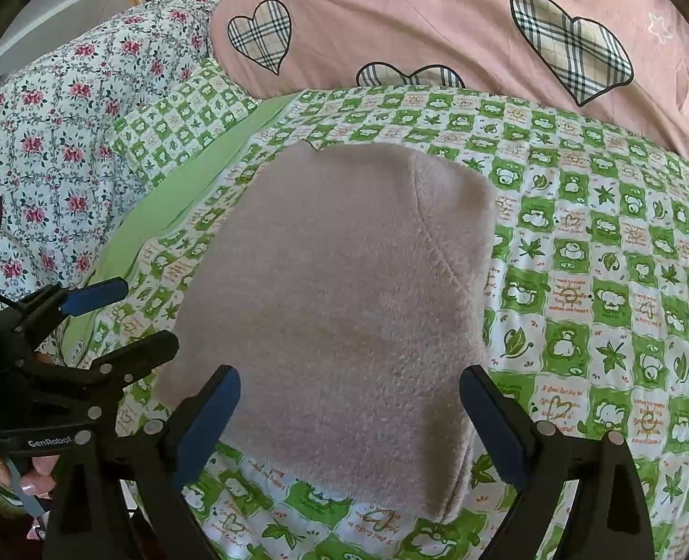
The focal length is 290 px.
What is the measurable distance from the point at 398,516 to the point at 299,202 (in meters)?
0.239

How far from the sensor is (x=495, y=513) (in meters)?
0.102

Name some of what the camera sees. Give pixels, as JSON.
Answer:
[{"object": "sheet", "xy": [607, 306]}]

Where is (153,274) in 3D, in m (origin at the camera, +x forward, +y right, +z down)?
(0.328, -0.261, -0.009)

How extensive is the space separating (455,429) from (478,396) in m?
0.051

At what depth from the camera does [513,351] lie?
0.174 m

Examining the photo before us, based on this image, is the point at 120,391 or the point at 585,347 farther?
the point at 585,347

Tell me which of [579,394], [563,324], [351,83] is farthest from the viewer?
[351,83]

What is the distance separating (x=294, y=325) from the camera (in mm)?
168

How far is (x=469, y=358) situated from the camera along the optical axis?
0.134 metres

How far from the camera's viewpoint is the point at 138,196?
534 millimetres

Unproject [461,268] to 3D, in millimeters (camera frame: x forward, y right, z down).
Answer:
(162, 70, -7)

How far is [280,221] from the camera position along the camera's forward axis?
0.702 feet

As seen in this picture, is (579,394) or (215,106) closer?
(579,394)

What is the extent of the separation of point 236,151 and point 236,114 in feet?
0.642

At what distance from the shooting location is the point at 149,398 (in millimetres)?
213

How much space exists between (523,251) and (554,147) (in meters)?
0.185

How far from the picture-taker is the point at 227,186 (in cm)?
42.0
